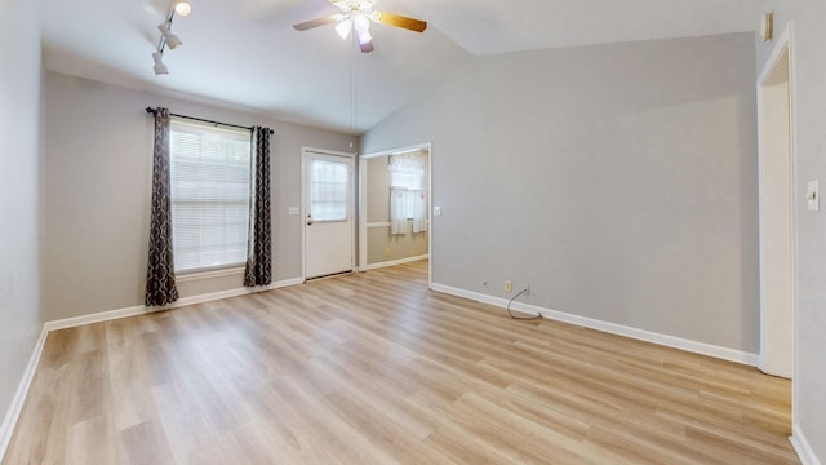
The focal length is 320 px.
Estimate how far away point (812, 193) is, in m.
1.387
